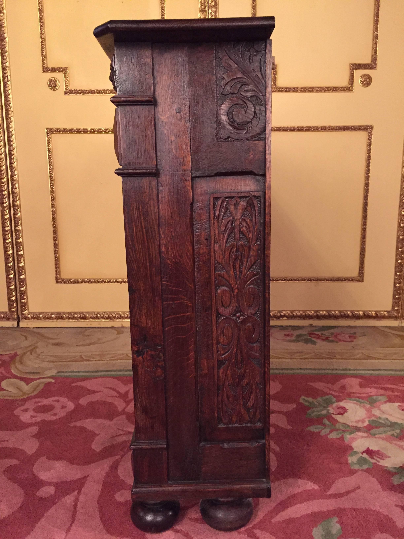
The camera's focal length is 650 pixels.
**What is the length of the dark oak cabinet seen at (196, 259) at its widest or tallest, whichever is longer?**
1.16 m

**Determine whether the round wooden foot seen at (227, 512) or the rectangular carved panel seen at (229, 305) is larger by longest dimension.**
The rectangular carved panel

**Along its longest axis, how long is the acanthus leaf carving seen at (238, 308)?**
0.53 m

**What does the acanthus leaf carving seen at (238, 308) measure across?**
0.11 m

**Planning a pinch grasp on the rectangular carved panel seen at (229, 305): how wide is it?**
0.15 m

